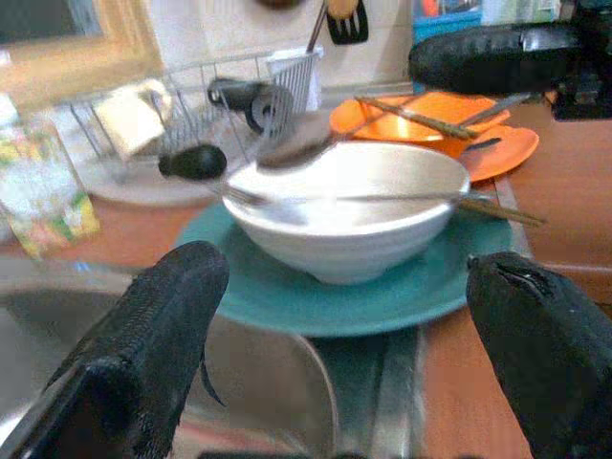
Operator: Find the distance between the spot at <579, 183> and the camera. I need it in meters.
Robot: 0.365 m
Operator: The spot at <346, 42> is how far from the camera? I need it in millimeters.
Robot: 731 mm
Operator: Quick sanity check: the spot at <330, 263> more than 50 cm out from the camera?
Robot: no
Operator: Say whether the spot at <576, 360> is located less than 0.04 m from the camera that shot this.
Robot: no
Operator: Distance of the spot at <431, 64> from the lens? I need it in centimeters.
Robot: 18.9 cm
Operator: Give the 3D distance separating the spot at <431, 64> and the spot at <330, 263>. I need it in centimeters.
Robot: 11.4 cm
